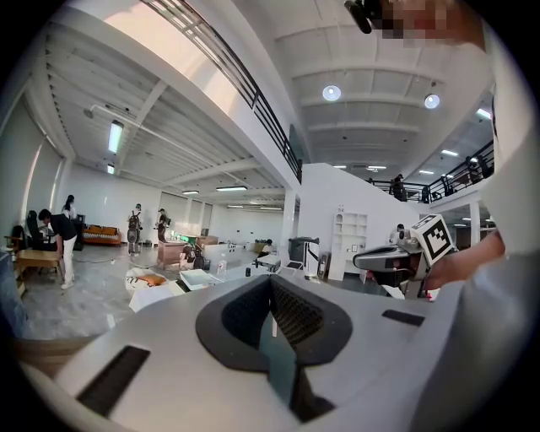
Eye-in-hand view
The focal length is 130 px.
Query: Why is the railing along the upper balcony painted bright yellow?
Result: The balcony railing is dark, not bright yellow.
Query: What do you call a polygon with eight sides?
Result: An octagon
Query: Range to the surface at (315,251)?
Result: 2.73 meters
Query: Need depth of the surface at (370,205) from the camera.
Result: 3.35 meters
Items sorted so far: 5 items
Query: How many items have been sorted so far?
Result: So far, 5 items have been sorted.
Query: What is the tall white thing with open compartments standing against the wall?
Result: A shelving unit
Query: What distance is the distant table near (173,254) from the camera at?
Result: 3.07 meters
Query: Checking: how far is the surface at (301,173) from my camera right now?
Result: 4.55 meters
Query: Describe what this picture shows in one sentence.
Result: A fisheye view past a gripper shows a large, bright indoor hall with an upper balcony, several people, and scattered furniture.
